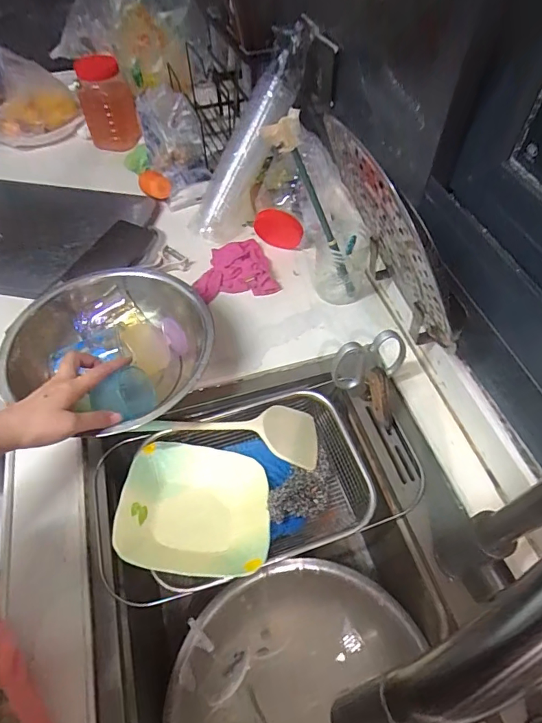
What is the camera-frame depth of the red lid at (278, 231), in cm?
81.2
